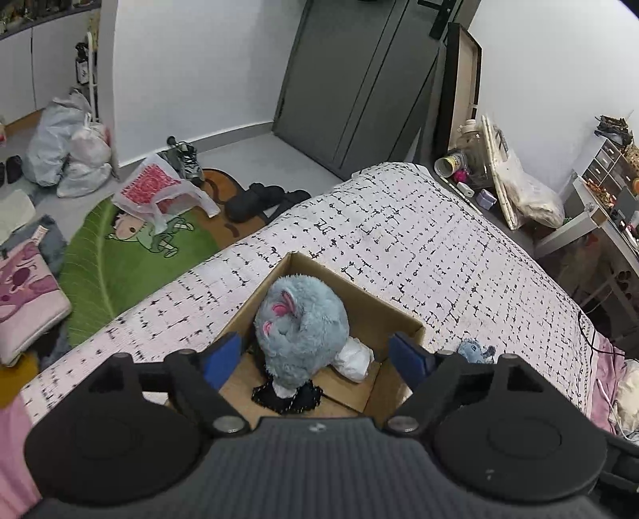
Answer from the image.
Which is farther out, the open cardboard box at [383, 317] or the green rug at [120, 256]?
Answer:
The green rug.
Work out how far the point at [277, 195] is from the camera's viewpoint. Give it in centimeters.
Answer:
115.1 cm.
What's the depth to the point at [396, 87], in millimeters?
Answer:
1069 mm.
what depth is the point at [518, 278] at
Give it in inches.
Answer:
20.8 in.
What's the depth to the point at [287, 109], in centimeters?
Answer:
148.1 cm.
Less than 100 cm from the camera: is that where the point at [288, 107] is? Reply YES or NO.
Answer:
NO.
